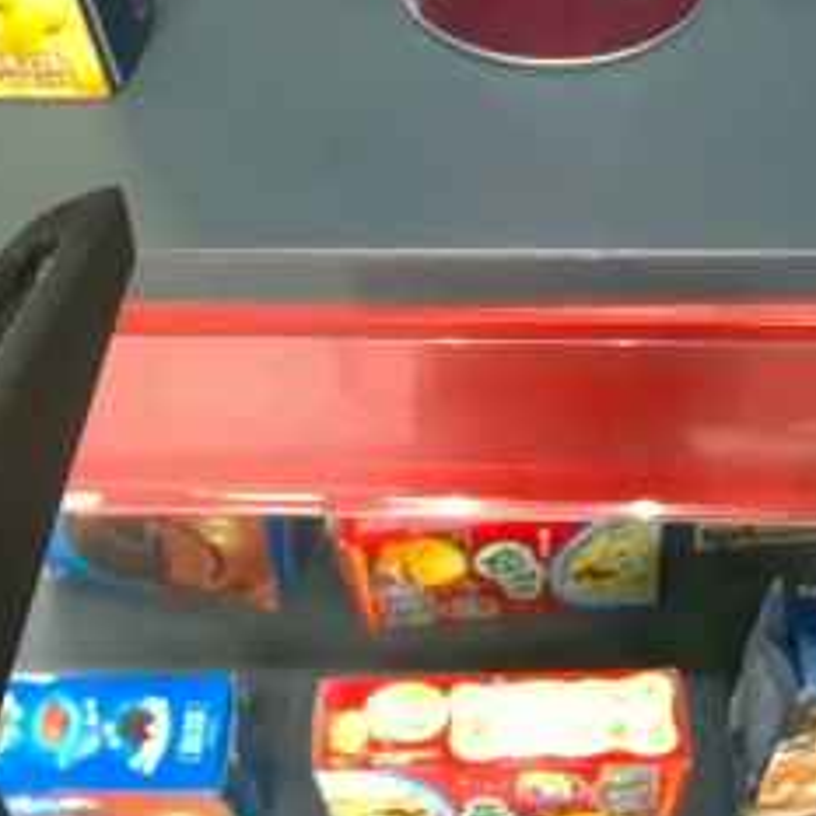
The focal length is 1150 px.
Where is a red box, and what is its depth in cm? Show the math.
Location: (516, 751)
Endpoints: (317, 761), (688, 751)
Span in the image = sqrt((688 - 317)^2 + (761 - 751)^2) = 371 px
Real span ≈ 14.8 cm
Distance from the camera = focal length * real span / span in the image = 1150 * 14.8 / 371 = 45.9 cm
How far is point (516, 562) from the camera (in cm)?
54.7
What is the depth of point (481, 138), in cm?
22.2
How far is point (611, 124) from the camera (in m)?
0.22
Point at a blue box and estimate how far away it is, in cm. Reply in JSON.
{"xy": [124, 768], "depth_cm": 44.6}
